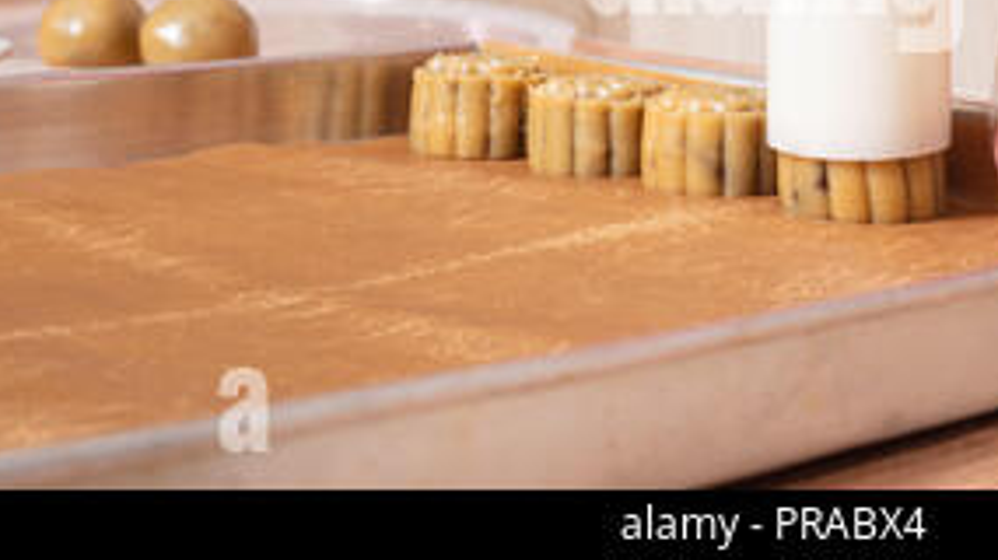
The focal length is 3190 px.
which nearer the dough ball at pixel x=197, y=33 vs the spot at x=232, y=117 = The spot at x=232, y=117.
the spot at x=225, y=82 range from camera = 90cm.
the spot at x=225, y=82 → the dough ball at pixel x=197, y=33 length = 15cm.
the spot at x=243, y=117 camera distance = 91cm.
lens-to-spot at x=905, y=173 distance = 81cm.
true distance the spot at x=243, y=117 to the spot at x=905, y=173 = 21cm.
